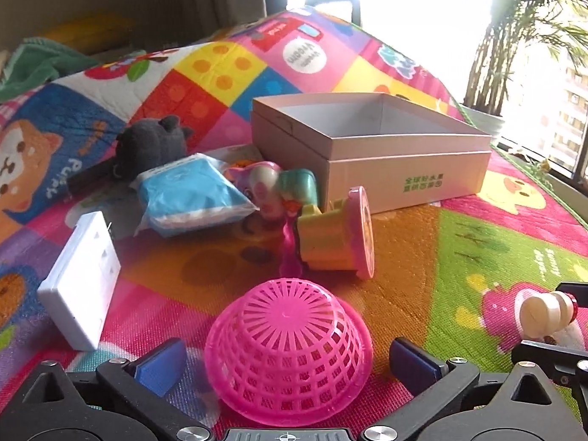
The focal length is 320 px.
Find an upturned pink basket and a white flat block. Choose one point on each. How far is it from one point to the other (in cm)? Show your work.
Upturned pink basket: at (288, 351), depth ≈ 11.3 cm
White flat block: at (81, 282), depth ≈ 14.9 cm
Offset across the image ≈ 11.5 cm
Depth offset = 14.9 - 11.3 = 3.6 cm
Distance = √(offset across the image² + depth offset²) = √(11.5² + 3.6²) = 12.1 cm
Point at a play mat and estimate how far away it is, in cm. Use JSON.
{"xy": [447, 248], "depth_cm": 22.4}
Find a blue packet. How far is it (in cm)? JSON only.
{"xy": [192, 199], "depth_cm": 20.5}
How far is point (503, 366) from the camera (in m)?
0.141
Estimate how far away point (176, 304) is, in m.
0.184
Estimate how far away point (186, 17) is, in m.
0.732
